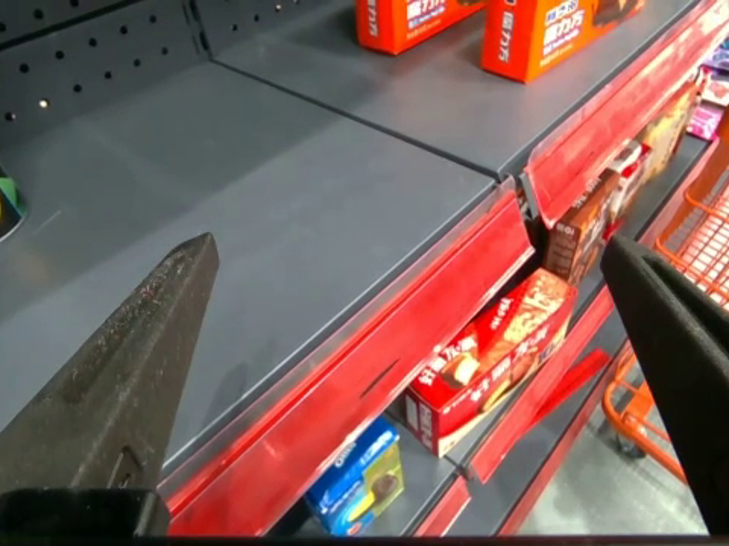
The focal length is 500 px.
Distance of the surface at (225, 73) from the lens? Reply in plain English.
Looks like 358 mm.
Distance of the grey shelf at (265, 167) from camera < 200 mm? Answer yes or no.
No.
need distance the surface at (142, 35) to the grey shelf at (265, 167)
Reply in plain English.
Close to 155 mm.
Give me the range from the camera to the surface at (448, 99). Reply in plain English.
308 mm or so.
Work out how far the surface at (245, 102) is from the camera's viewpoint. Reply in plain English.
About 326 mm.
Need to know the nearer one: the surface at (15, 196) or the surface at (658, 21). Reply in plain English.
the surface at (15, 196)
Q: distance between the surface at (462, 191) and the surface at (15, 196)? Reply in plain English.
~228 mm
